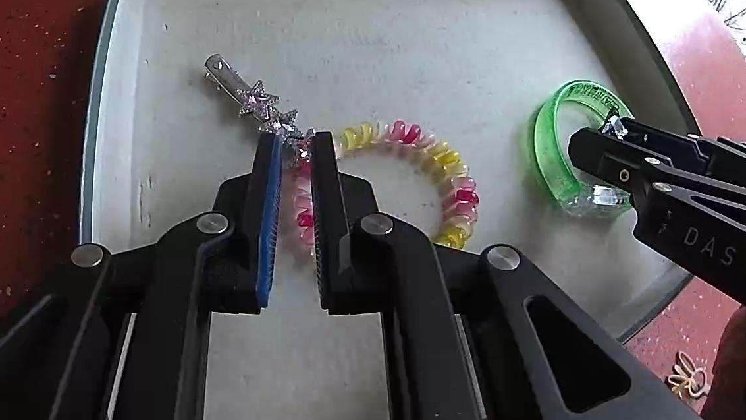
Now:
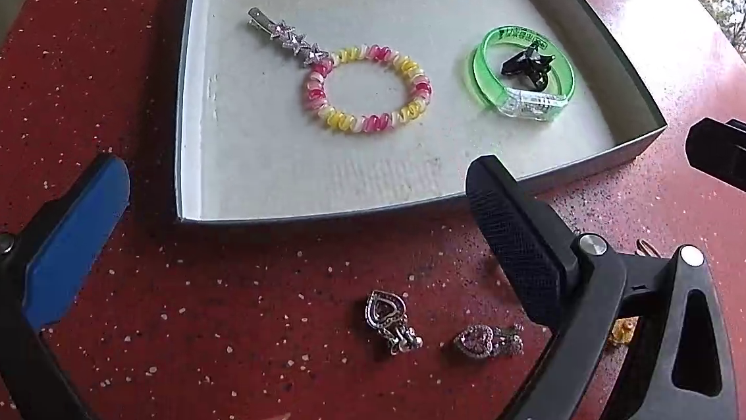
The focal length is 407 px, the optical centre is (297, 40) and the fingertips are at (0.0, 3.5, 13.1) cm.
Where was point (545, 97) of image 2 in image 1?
[625, 193]
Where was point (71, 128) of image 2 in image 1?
out of view
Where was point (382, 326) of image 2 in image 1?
out of view
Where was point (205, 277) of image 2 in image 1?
out of view
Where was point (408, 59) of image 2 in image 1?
[447, 147]
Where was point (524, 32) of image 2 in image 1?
[595, 90]
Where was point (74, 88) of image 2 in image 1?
out of view
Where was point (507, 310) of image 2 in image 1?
out of view
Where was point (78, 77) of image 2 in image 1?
out of view
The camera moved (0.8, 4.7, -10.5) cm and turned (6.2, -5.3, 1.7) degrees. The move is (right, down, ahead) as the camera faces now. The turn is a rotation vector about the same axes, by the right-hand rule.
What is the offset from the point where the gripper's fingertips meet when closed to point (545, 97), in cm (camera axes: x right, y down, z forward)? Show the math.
In image 1: (625, 193)
Lens distortion: too large to triangulate
Estimated depth ≈ 21.3 cm
Right of the camera ≈ 15.1 cm
Down from the camera ≈ 3.5 cm
From the fingertips = (right, down, depth) - fingertips = (15.1, 3.5, 21.3) - (0.0, 3.5, 13.1) = (15.1, 0.0, 8.2) cm
Would the fingertips close on that exact spot? no
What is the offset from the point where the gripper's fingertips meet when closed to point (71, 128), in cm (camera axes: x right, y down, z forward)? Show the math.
In image 1: out of view, so can't triangulate
Estimated depth ≈ 21.8 cm
Right of the camera ≈ -13.8 cm
Down from the camera ≈ 5.4 cm
From the fingertips = (right, down, depth) - fingertips = (-13.8, 5.4, 21.8) - (0.0, 3.5, 13.1) = (-13.8, 1.9, 8.7) cm
Would the fingertips close on that exact spot? no
